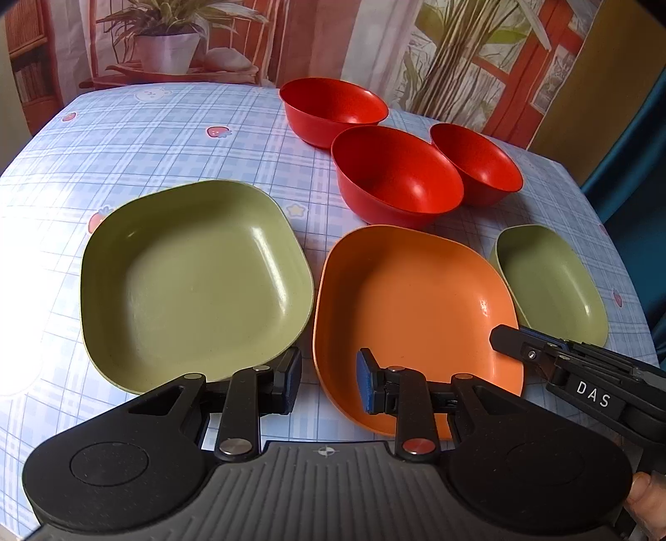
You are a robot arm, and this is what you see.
Q: In this photo, does the spot at (493, 424) lie less than 1 inch from the point the shot was taken from?
(A) Yes (B) No
A: (B) No
Q: i need the depth for the spot at (317, 170)
(A) 10.8 inches (B) 6.6 inches (C) 4.0 inches
A: (A) 10.8 inches
Q: Guess how far the spot at (582, 238) is from the lens.
(A) 12.7 inches (B) 8.6 inches
A: (A) 12.7 inches
Q: Estimate, in the real 3D scene, the distance from the spot at (493, 424) to the spot at (562, 189).
(A) 4.3 inches (B) 20.1 inches (C) 43.3 inches (D) 9.4 inches
A: (B) 20.1 inches
Q: How far off is the spot at (562, 189) from whoever took this picture?
(A) 15.3 inches (B) 29.5 inches
A: (A) 15.3 inches
Q: From the viewpoint of this shot, is the spot at (193, 191) under 4 inches away?
(A) Yes (B) No
A: (B) No
Q: If you measured straight from the spot at (317, 170) to the spot at (425, 52) with a ruler, what would you get?
(A) 12.7 inches (B) 8.8 inches
A: (A) 12.7 inches
Q: i need the depth for the spot at (425, 52)
(A) 8.0 inches (B) 14.8 inches
A: (B) 14.8 inches
